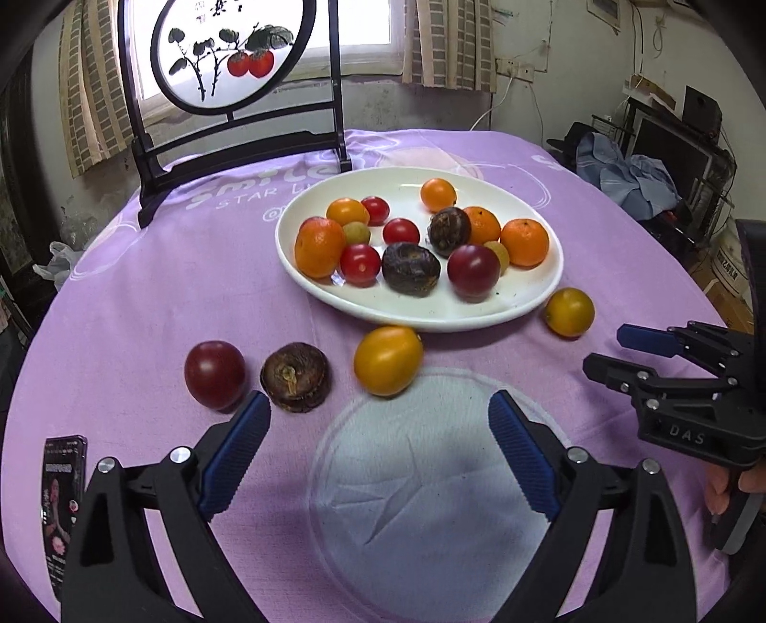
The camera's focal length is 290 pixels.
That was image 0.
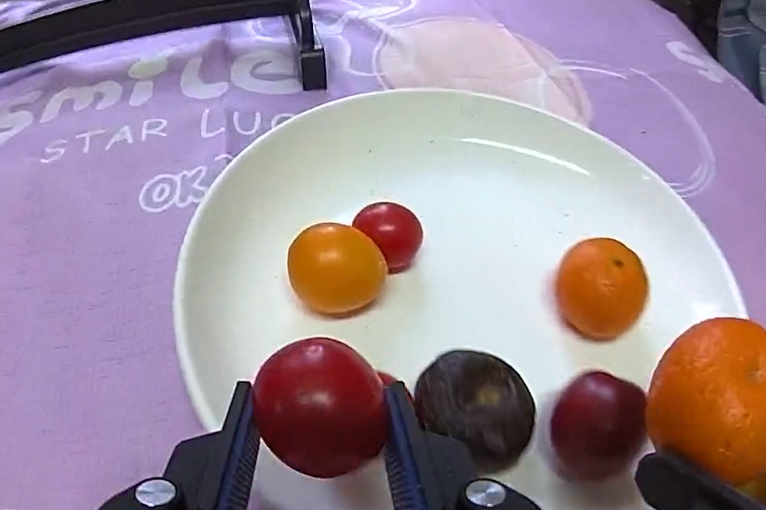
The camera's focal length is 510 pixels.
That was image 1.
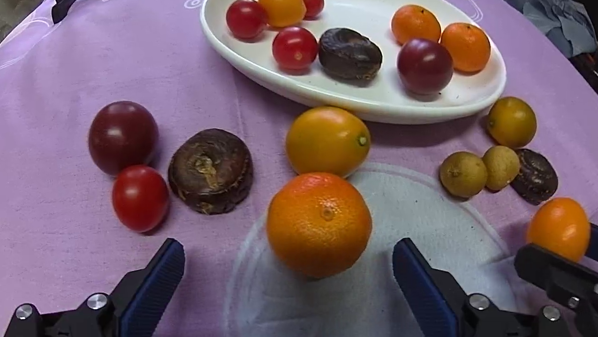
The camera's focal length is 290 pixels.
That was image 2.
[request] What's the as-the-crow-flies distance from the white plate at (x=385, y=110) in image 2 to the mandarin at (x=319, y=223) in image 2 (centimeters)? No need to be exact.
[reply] 7
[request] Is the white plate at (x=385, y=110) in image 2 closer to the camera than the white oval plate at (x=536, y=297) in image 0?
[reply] Yes
